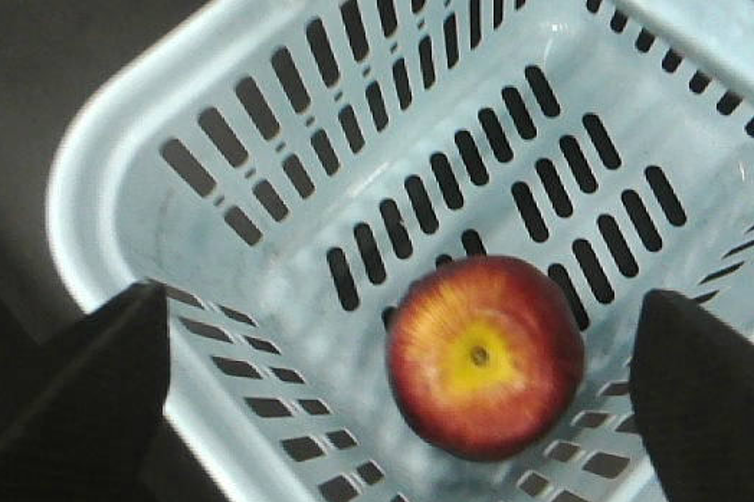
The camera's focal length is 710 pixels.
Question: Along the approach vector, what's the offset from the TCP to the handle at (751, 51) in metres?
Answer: Around 0.032 m.

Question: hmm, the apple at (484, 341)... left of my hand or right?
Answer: Right.

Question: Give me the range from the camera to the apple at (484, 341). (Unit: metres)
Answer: Around 0.277 m.

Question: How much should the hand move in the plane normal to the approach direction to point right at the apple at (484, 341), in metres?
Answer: Right by 0.028 m, down by 0.093 m.

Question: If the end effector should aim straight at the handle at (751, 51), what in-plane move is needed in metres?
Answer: Right by 0.064 m, up by 0.042 m.

